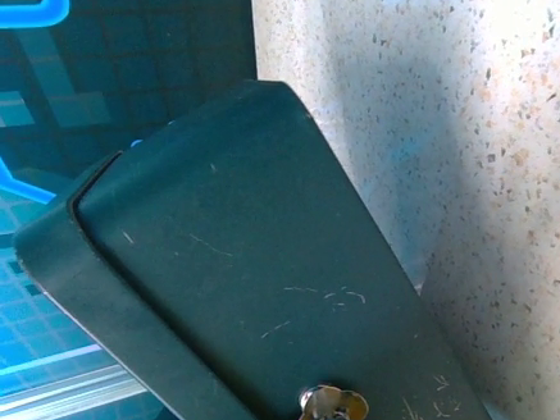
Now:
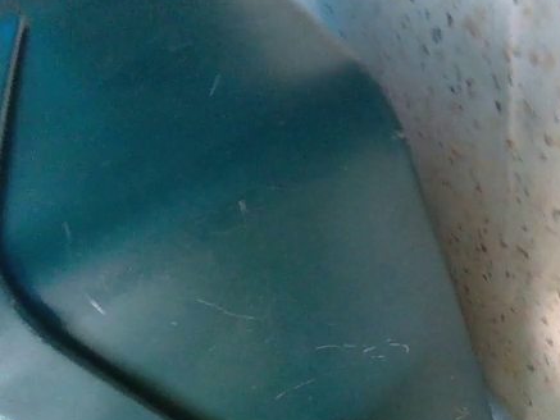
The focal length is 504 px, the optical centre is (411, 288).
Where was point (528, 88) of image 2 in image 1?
[549, 202]
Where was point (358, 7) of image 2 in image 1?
[432, 126]
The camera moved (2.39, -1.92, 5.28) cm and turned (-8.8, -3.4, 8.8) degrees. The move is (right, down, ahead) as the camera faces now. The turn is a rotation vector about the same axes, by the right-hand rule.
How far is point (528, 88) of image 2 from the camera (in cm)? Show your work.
Same point in image 1: (549, 202)
Lens distortion: small
With the camera's turn undone = (549, 202) rotated by (8.8, 3.4, -8.8) degrees = (566, 93)
Parallax in x = 566 - 528 = 38 px
Pixels from centre = 566 - 411 = 155 px
Depth = (focal length · move right - pixels from centre · move ahead) / parallax = (504 · 2.39 - 155 · 5.28) / 38 = (1204.56 - 818.4) / 38 = 386.16 / 38 = 10.2 cm
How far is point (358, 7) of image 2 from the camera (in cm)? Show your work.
Same point in image 1: (432, 126)
Lens distortion: small
With the camera's turn undone = (432, 126) rotated by (8.8, 3.4, -8.8) degrees = (431, 31)
Parallax in x = 431 - 358 = 73 px
Pixels from centre = 431 - 411 = 20 px
Depth = (focal length · move right - pixels from centre · move ahead) / parallax = (504 · 2.39 - 20 · 5.28) / 73 = (1204.56 - 105.6) / 73 = 1098.96 / 73 = 15.1 cm
